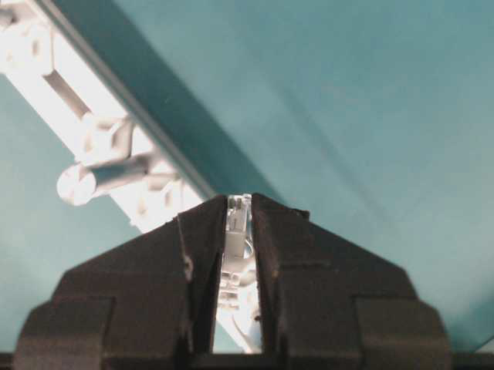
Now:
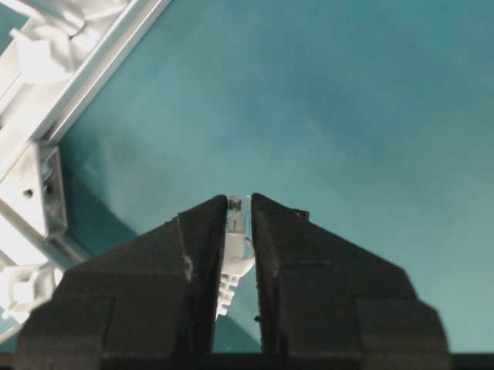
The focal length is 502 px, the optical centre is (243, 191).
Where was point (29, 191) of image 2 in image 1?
out of view
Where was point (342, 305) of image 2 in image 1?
on the gripper
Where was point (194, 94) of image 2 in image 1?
out of view
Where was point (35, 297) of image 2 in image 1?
out of view
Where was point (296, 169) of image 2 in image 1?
out of view
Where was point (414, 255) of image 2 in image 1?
[360, 29]
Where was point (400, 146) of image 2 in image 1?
out of view
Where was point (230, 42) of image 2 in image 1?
out of view
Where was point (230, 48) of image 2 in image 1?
out of view
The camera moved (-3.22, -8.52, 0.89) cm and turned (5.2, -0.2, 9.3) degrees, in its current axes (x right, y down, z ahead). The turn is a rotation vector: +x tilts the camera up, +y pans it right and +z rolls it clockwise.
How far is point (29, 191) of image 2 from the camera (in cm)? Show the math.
In image 1: out of view, so can't triangulate
Depth by eye ≈ 20.7 cm
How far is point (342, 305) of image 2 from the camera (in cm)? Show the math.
In image 1: it moves with the camera, so can't triangulate
Depth by eye ≈ 7.6 cm
